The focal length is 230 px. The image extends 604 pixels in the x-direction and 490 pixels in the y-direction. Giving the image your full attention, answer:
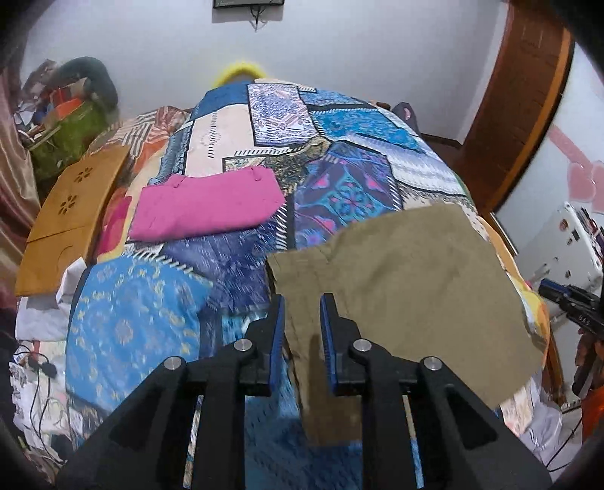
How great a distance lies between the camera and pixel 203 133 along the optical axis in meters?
0.510

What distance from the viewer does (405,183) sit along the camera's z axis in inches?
16.69

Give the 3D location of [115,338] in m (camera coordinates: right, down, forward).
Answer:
(-0.211, 0.108, 0.179)

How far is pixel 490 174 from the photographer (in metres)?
1.582

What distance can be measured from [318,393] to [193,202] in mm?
325

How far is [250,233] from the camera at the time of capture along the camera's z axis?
1.026 ft

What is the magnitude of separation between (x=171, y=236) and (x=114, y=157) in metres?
0.528

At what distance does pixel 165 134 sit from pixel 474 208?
1.053 metres

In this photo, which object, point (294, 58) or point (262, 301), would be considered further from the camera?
point (294, 58)

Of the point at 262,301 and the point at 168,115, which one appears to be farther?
the point at 168,115

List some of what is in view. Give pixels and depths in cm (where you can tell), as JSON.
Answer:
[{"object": "patchwork bedspread", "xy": [340, 188], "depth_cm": 36.5}, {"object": "olive pants", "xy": [407, 286]}, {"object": "folded pink garment", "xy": [207, 209], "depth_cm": 33.5}, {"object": "wooden lap tray", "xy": [64, 222]}, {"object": "white wall", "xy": [340, 45], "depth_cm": 109.3}]

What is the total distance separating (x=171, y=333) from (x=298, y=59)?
5.214ft

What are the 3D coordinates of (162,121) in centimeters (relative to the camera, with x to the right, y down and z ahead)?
(-57.0, -49.1, 71.7)

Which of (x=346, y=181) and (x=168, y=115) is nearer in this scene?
(x=346, y=181)

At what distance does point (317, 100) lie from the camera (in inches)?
25.20

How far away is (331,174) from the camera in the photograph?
376 millimetres

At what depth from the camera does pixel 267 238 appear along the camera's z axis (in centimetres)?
30.4

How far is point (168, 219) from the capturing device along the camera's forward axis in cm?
30.8
